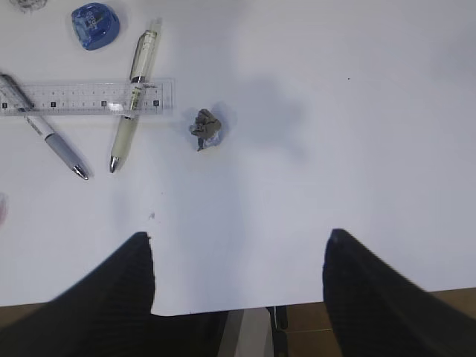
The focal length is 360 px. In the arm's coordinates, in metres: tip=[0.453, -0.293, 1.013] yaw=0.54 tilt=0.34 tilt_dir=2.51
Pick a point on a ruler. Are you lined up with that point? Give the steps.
Ruler: pixel (109, 98)
Going straight down, the gripper lands at: (263, 165)
Error right in the picture ≈ -0.144 m
Error up in the picture ≈ 0.062 m
Picture right, in the arm's axes = (cos(yaw), sin(yaw)) = (cos(0.54), sin(0.54)) = (0.858, 0.514)
Picture up, in the arm's axes = (-sin(yaw), cos(yaw)) = (-0.514, 0.858)
Move = error right × picture right + error up × picture up = -0.144 × (0.858, 0.514) + 0.062 × (-0.514, 0.858) = (-0.155, -0.021) m
Target = tip + move = (0.453, -0.293) + (-0.155, -0.021) = (0.298, -0.314) m
Distance to move = √((-0.155)² + (-0.021)²) = 0.156 m
Lined up (within 0.02 m)? 0.156 ≥ 0.02, so no
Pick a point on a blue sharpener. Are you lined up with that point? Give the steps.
Blue sharpener: pixel (97, 25)
Going straight down, the gripper lands at: (263, 165)
Error right in the picture ≈ -0.154 m
Error up in the picture ≈ 0.128 m
Picture right, in the arm's axes = (cos(yaw), sin(yaw)) = (cos(0.54), sin(0.54)) = (0.858, 0.514)
Picture up, in the arm's axes = (-sin(yaw), cos(yaw)) = (-0.514, 0.858)
Move = error right × picture right + error up × picture up = -0.154 × (0.858, 0.514) + 0.128 × (-0.514, 0.858) = (-0.198, 0.031) m
Target = tip + move = (0.453, -0.293) + (-0.198, 0.031) = (0.255, -0.262) m
Distance to move = √((-0.198)² + 0.031²) = 0.200 m
Lined up (within 0.02 m)? 0.200 ≥ 0.02, so no
